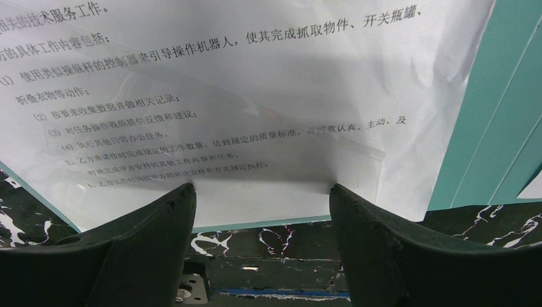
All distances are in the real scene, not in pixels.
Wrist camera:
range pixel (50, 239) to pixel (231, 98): 6.9 inches
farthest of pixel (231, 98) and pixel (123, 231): Pixel (231, 98)
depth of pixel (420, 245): 2.7 inches
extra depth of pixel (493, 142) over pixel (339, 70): 1.0 inches
